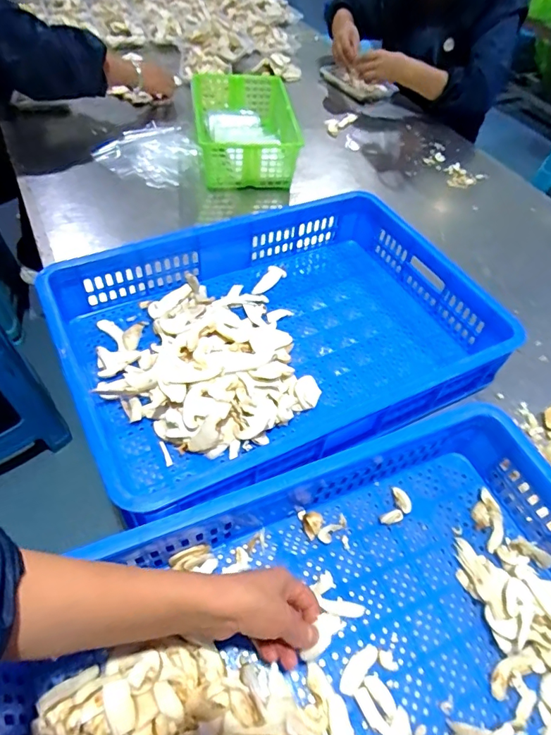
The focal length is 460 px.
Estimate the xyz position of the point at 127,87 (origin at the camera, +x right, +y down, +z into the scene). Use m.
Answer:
(-0.365, -0.687, 1.143)

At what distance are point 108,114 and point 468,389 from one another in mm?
1100

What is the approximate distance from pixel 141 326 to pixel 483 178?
894 mm

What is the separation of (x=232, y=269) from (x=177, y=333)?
0.194 m

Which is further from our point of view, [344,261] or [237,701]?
[344,261]

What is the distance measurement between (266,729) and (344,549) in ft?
0.641

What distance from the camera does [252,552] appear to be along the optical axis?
0.521 metres

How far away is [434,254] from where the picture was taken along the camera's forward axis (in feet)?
2.498

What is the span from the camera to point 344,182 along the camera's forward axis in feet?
3.558

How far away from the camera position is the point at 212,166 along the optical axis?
991mm

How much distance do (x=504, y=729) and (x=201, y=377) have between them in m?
0.492

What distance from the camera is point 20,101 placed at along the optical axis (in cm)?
108.2

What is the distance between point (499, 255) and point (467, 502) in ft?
1.958

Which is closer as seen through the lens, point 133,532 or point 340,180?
point 133,532

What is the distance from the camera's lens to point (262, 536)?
534 mm

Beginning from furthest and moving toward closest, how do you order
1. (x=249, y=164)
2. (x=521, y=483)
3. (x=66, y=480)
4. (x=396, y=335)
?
(x=66, y=480) → (x=249, y=164) → (x=396, y=335) → (x=521, y=483)

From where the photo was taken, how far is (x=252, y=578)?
0.395 m

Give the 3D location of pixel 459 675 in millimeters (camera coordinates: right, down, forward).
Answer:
(190, 319, 469)

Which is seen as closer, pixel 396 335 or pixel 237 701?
pixel 237 701

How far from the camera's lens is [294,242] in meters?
0.852

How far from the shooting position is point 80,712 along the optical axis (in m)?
0.394

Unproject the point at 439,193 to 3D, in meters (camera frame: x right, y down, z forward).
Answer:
(0.385, -0.408, 1.102)

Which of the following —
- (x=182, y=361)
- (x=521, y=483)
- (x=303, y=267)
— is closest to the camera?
(x=521, y=483)
